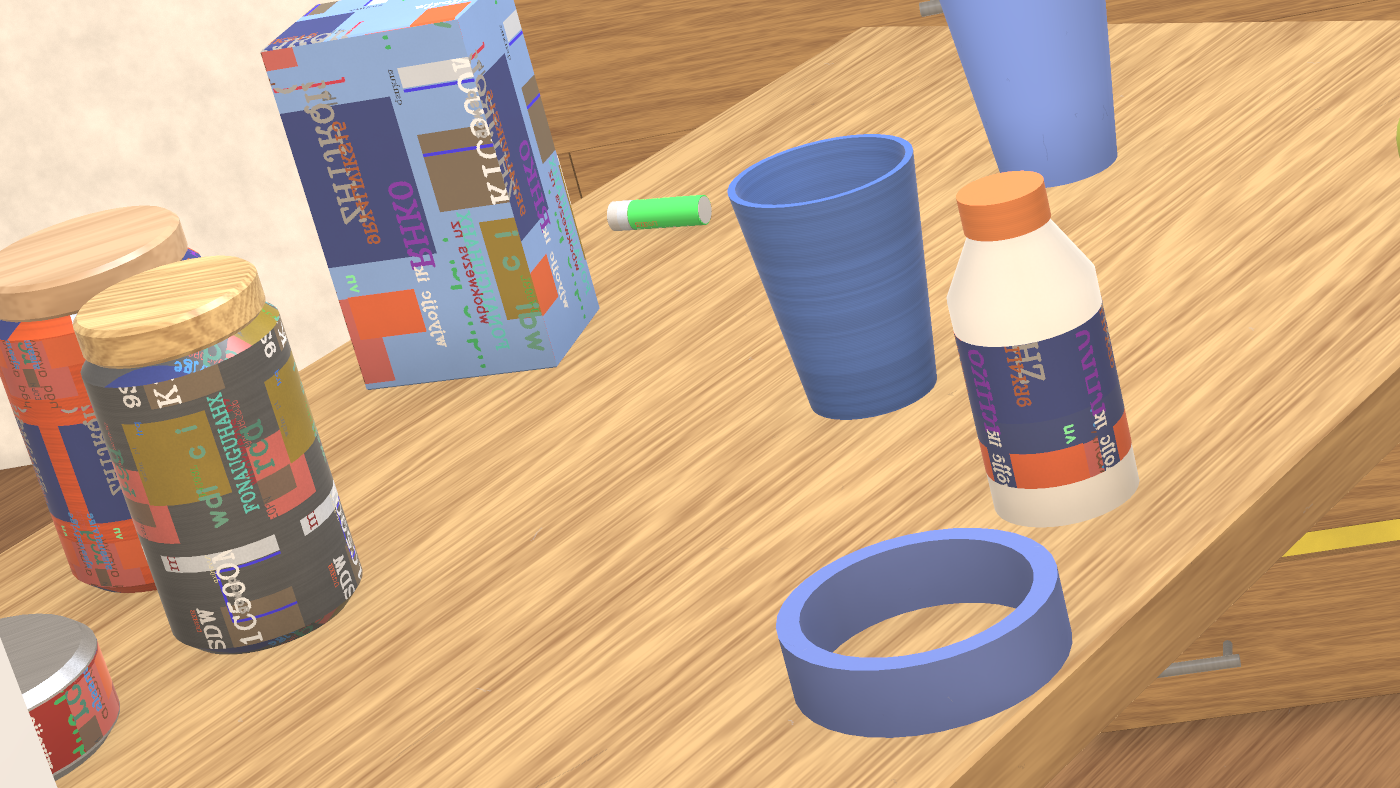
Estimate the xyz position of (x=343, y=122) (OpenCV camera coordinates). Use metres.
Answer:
(-0.150, -0.114, 1.239)

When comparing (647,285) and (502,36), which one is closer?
(502,36)

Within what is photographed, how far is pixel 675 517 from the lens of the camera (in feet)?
3.581

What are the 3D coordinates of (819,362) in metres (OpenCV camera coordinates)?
(0.046, -0.012, 1.125)

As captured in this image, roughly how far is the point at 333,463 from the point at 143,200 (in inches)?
98.28

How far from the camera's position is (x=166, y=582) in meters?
1.069

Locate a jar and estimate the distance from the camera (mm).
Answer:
(217, 455), 1039 mm

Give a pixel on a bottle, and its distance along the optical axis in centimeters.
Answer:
(1037, 359), 98.3 centimeters

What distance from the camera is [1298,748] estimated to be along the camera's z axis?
2.453 m

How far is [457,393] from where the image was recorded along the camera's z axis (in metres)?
1.264

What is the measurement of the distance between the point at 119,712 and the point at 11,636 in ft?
0.159

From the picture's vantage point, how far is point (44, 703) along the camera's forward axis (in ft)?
3.299

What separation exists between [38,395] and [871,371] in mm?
317

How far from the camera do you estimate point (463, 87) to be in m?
1.216

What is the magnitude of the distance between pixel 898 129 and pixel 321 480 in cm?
47.1

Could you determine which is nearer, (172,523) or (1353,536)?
(172,523)

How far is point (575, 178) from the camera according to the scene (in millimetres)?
2544

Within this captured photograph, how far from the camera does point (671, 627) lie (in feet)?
3.311

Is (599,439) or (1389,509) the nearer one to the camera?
(599,439)
